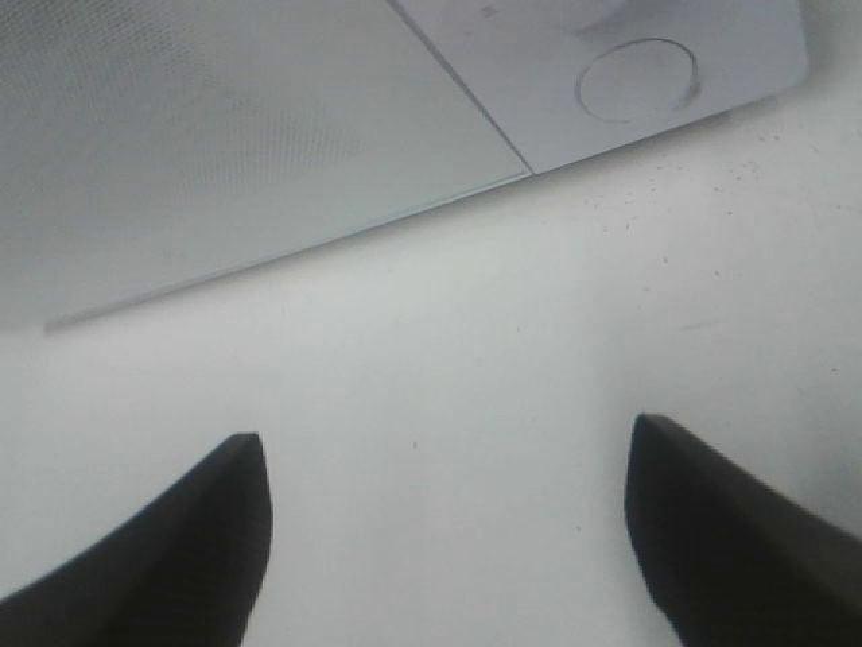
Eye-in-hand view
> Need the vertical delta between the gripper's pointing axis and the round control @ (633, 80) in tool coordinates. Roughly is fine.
61 mm up
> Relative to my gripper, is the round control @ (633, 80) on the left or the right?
right
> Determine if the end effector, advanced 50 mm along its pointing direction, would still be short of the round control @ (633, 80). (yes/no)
yes
